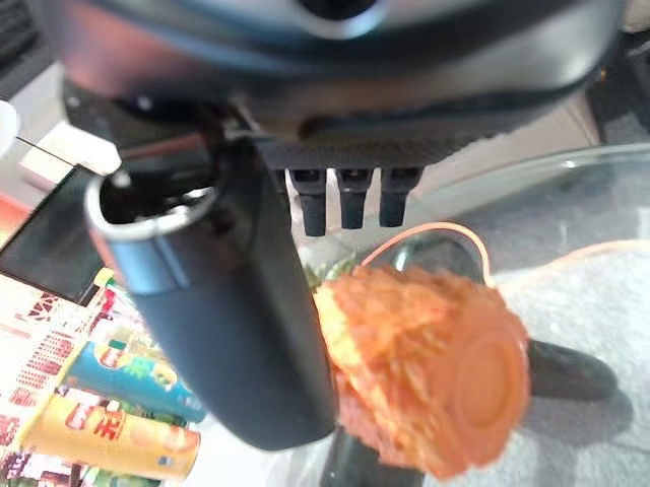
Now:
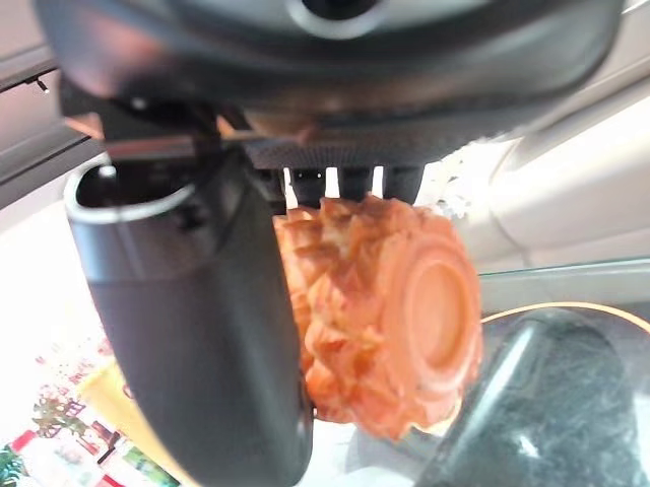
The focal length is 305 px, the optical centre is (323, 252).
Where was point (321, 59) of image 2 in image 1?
on the gripper
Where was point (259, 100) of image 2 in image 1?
on the gripper
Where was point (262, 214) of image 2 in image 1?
on the gripper
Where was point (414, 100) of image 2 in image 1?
on the gripper
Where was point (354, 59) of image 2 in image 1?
on the gripper
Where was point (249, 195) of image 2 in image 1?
on the gripper
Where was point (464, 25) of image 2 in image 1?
on the gripper
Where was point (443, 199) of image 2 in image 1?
hidden
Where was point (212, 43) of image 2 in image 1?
on the gripper
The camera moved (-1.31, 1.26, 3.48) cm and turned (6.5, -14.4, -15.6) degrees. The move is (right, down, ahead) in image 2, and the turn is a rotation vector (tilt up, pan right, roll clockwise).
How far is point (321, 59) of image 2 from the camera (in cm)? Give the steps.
In image 1: it moves with the camera, so can't triangulate
Depth ≈ 4.1 cm
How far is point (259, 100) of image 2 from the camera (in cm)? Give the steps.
In image 1: it moves with the camera, so can't triangulate
Depth ≈ 4.6 cm
